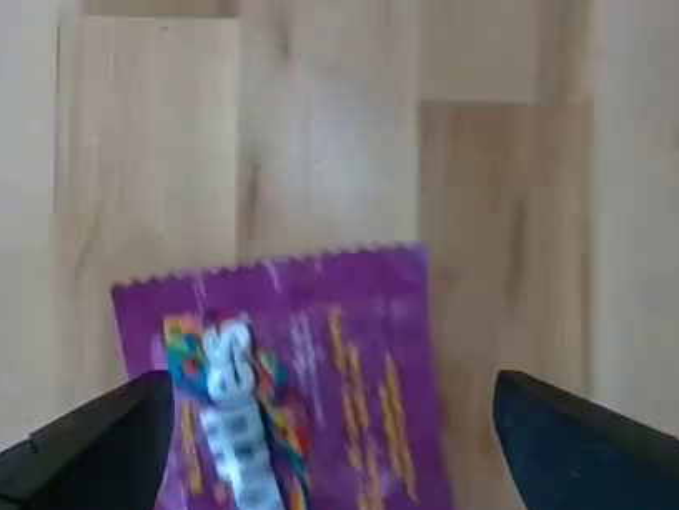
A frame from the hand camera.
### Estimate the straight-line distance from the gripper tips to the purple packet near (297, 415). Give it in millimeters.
Approximately 16 millimeters

